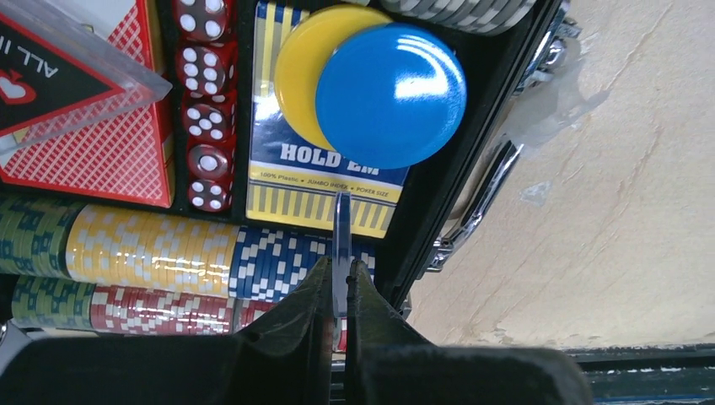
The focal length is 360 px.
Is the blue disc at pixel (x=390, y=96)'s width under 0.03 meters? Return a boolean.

False

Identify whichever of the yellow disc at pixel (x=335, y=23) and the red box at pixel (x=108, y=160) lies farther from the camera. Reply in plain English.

From the camera's viewpoint, the farther of the yellow disc at pixel (x=335, y=23) and the red box at pixel (x=108, y=160) is the red box.

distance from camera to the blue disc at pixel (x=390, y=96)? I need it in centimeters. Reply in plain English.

The z-distance from the camera to the blue disc at pixel (x=390, y=96) is 11.6 centimeters.

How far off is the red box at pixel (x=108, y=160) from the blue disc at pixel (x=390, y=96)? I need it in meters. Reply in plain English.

Going straight from the blue disc at pixel (x=390, y=96) to the red box at pixel (x=108, y=160) covers 0.114 meters.

